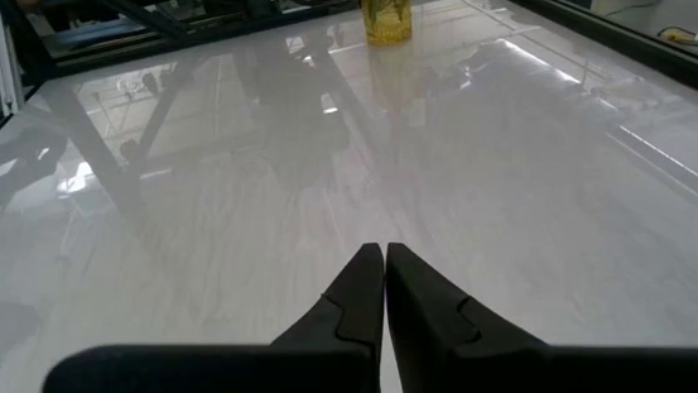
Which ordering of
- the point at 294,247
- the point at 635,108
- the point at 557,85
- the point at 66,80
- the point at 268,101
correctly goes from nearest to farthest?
the point at 294,247
the point at 635,108
the point at 557,85
the point at 268,101
the point at 66,80

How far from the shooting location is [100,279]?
11.68 inches

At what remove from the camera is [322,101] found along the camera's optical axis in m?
0.456

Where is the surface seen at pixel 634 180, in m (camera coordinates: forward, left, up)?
(0.291, -0.204, 0.012)

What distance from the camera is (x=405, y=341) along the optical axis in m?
0.083

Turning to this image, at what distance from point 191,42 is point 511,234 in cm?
60.6

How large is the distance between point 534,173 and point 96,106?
0.544 m

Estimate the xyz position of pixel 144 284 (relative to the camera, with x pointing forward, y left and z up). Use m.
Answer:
(0.287, 0.144, -0.062)

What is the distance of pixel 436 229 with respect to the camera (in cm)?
28.5

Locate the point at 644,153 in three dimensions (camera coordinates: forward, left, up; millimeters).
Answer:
(311, -226, 33)

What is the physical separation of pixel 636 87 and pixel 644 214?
0.177 m

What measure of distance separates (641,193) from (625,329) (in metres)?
0.115

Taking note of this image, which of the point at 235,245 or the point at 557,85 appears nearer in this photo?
the point at 235,245

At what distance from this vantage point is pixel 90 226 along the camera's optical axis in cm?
34.7

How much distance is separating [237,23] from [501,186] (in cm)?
54.5

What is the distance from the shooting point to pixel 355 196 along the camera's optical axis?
1.066 feet

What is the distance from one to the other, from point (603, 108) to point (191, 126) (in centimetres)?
41.7

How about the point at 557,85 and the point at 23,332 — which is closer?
the point at 23,332

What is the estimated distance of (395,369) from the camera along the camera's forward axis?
0.704 ft

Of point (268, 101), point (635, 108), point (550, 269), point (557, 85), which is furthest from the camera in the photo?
point (268, 101)

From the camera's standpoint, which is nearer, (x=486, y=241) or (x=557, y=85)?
(x=486, y=241)

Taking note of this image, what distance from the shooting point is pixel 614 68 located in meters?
0.413

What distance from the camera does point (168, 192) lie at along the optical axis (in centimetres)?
36.9
